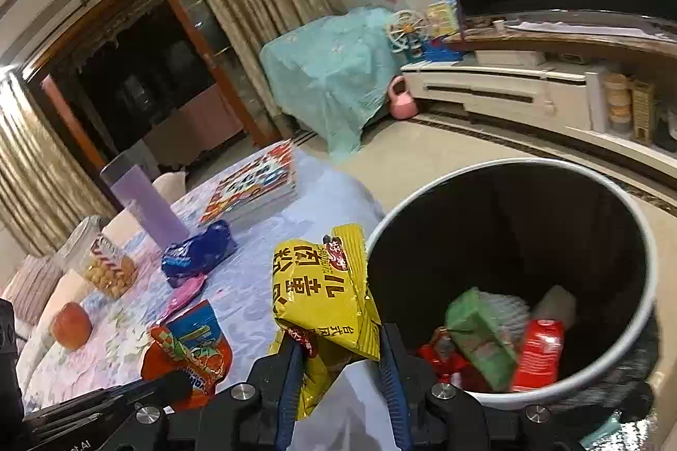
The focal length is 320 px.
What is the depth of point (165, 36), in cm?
251.1
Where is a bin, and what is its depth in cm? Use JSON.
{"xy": [521, 227], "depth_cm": 25.9}
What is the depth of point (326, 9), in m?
2.201
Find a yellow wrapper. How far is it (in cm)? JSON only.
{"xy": [322, 298], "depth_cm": 10.7}
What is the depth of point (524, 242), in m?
0.266
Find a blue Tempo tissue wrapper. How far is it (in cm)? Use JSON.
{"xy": [189, 258], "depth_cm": 37.4}
